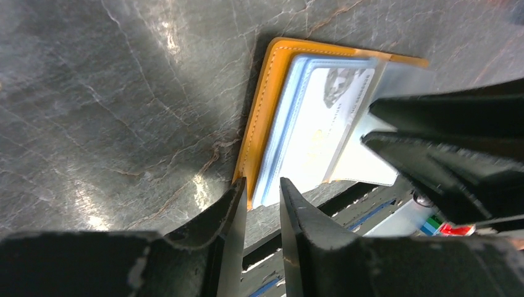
Prompt: How far does the hand need to go straight ahead to be even with the credit cards at 315,124, in centimetres? Return JSON.
Response: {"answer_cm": 2.7}

Prompt: Right or left: which way to slide the gripper toward the credit cards at 315,124? Return JSON.
Response: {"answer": "right"}

